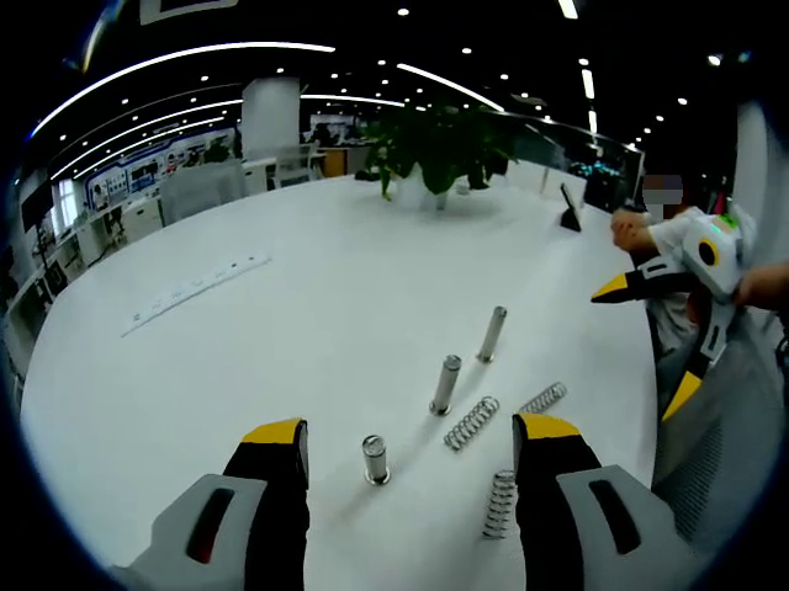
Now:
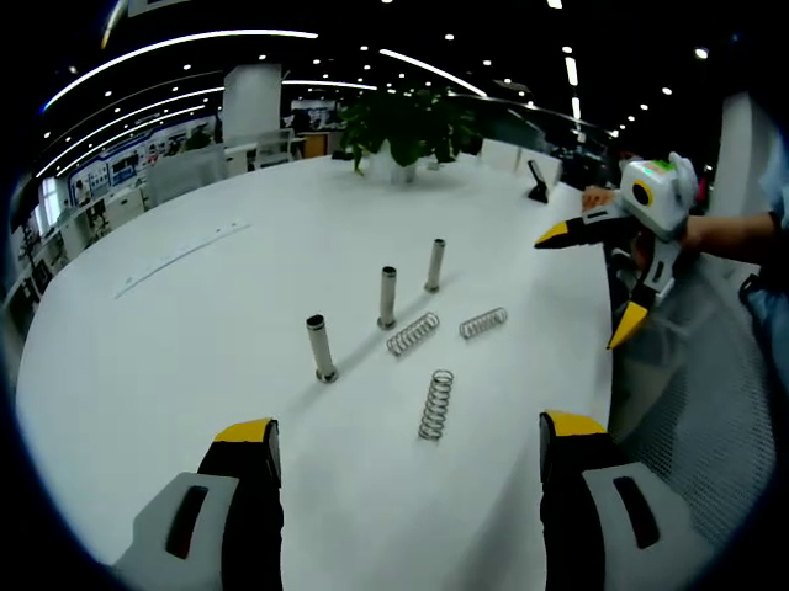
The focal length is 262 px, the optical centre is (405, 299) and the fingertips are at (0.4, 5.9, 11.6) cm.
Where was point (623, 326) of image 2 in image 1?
[678, 398]
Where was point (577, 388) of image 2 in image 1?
[625, 461]
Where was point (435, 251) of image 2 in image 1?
[494, 322]
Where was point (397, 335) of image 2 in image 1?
[455, 428]
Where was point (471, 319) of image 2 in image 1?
[530, 401]
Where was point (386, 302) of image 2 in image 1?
[444, 390]
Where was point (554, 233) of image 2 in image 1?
[613, 287]
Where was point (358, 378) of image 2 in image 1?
[413, 479]
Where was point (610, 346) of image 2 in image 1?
[663, 417]
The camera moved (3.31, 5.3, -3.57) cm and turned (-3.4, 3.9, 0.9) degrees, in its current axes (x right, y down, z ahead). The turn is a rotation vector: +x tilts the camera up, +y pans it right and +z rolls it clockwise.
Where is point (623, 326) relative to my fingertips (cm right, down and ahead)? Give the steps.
In image 1: (678, 398)
Lens distortion: too large to triangulate
Depth: about 17.0 cm
Right of the camera: about 19.1 cm
Down from the camera: about 2.4 cm
From the fingertips = (right, down, depth) - fingertips = (19.1, 2.4, 17.0) - (0.4, 5.9, 11.6) = (18.7, -3.5, 5.4) cm
Would the fingertips close on that exact spot? no
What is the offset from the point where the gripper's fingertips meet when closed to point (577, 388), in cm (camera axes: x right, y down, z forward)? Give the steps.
In image 1: (625, 461)
Lens distortion: too large to triangulate
Depth: about 19.3 cm
Right of the camera: about 15.9 cm
Down from the camera: about 8.2 cm
From the fingertips = (right, down, depth) - fingertips = (15.9, 8.2, 19.3) - (0.4, 5.9, 11.6) = (15.5, 2.3, 7.7) cm
Would the fingertips close on that exact spot? no
